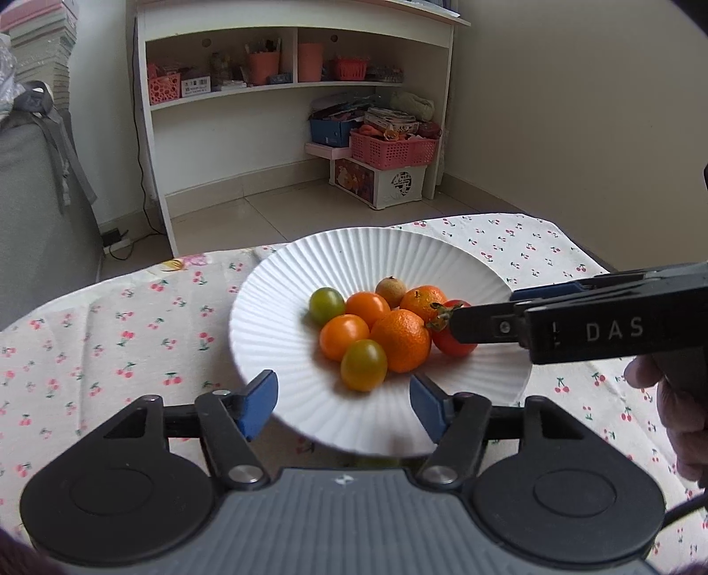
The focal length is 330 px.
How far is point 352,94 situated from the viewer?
3.780 feet

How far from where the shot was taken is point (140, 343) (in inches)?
9.13

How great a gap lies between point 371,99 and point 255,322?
3.997ft

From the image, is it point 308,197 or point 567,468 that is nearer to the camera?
point 567,468

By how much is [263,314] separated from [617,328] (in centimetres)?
20.5

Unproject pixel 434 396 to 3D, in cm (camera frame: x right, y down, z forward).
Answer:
(3.1, 3.2, 10.7)

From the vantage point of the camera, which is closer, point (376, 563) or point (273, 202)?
point (376, 563)

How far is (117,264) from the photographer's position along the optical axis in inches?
33.26

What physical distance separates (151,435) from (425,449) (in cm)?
12.5

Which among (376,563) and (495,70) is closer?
(376,563)

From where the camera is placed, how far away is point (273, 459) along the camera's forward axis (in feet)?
0.576

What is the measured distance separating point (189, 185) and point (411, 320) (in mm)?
1154

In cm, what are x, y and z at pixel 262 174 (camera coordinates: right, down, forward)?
(-32.2, -50.6, 120.8)

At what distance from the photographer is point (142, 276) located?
0.291 meters

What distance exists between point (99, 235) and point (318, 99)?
37.72 inches

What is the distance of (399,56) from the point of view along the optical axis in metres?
1.011

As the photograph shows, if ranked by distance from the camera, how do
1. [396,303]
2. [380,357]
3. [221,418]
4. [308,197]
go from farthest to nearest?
[308,197]
[396,303]
[380,357]
[221,418]

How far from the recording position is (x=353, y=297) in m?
0.243

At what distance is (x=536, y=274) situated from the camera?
1.069 feet

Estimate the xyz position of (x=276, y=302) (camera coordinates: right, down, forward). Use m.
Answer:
(-0.049, 0.000, 0.238)

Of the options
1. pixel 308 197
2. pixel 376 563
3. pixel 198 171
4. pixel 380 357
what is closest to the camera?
pixel 376 563

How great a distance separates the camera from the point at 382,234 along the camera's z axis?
0.296 metres

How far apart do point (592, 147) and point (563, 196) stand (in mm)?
203
